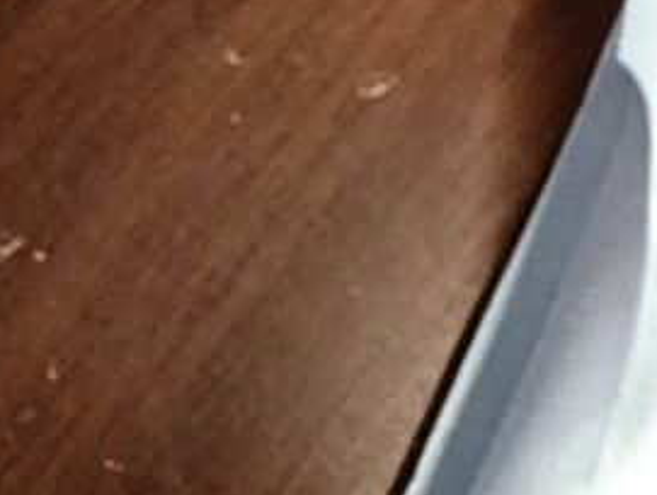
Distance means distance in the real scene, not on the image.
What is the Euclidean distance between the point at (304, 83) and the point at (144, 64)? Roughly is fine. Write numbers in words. Eighteen millimetres
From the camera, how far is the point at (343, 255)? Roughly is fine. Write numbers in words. Ninety-one millimetres
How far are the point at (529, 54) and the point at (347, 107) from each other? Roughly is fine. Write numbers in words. Twenty-four millimetres
